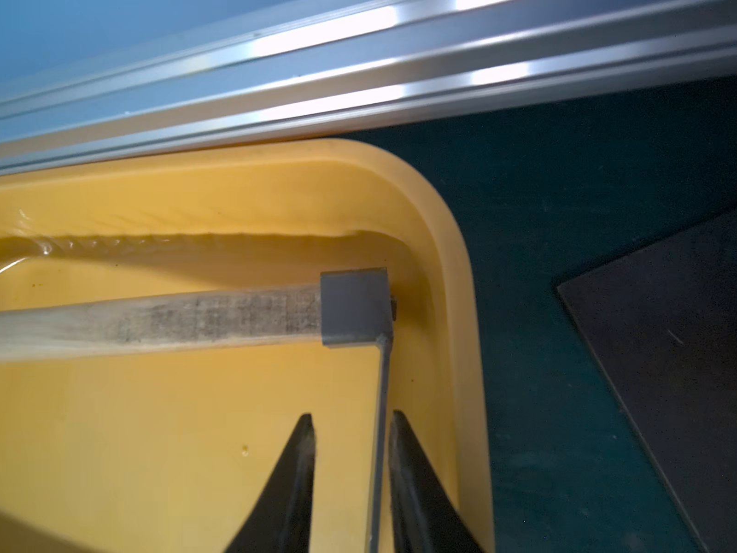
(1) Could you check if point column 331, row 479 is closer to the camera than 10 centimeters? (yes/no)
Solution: No
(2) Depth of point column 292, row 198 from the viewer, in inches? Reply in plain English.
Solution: From the viewpoint of this photo, point column 292, row 198 is 5.5 inches away.
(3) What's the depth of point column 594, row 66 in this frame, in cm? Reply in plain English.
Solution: Point column 594, row 66 lies at roughly 10.0 centimeters from the camera.
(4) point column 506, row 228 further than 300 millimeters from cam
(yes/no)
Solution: No
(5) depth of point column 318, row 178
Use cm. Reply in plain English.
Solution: The depth of point column 318, row 178 is 12.3 centimeters.
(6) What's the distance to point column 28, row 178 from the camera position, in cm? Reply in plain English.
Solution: The camera is separated from point column 28, row 178 by 14.3 centimeters.
